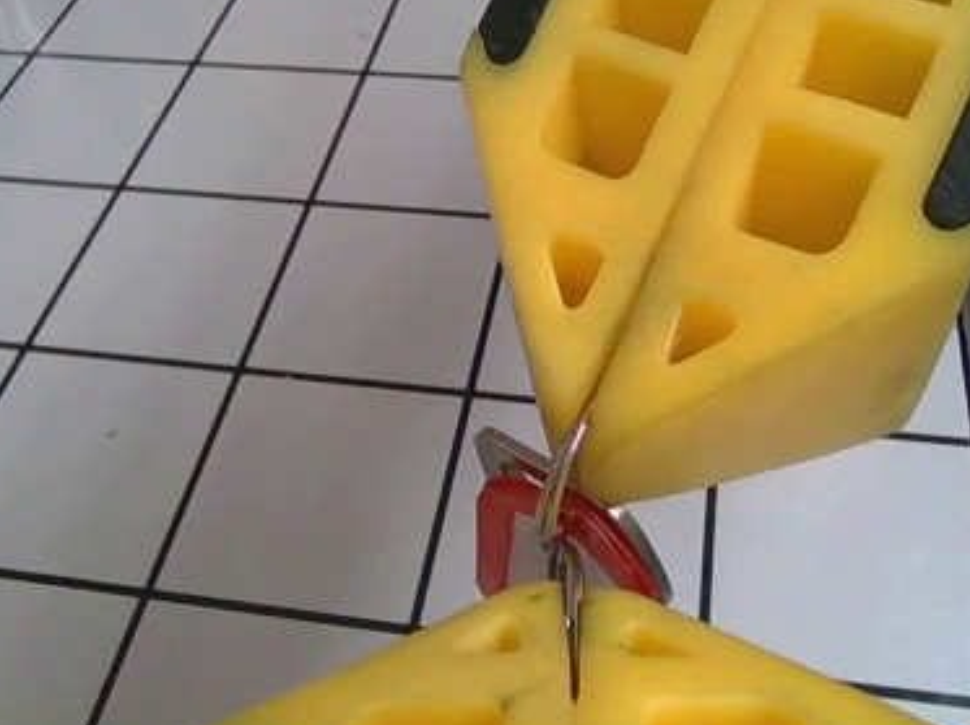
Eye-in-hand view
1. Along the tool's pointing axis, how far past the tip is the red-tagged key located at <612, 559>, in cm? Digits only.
0.5
